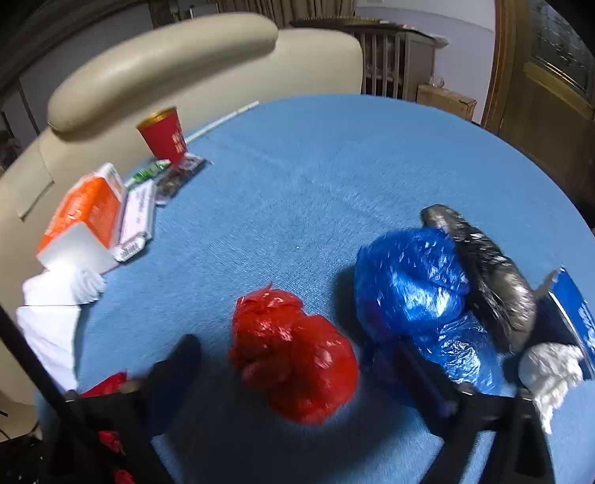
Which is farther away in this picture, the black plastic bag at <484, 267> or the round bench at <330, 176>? It's the round bench.
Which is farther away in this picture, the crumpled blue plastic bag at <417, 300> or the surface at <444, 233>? It's the surface at <444, 233>.
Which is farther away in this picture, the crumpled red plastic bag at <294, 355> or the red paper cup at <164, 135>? It's the red paper cup.
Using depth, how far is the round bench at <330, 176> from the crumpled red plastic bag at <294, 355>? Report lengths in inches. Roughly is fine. Approximately 8 in.
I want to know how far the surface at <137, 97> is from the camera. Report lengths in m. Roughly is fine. It's about 0.31 m away.
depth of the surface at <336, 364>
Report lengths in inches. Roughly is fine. The camera is 4 in from the surface at <336, 364>.
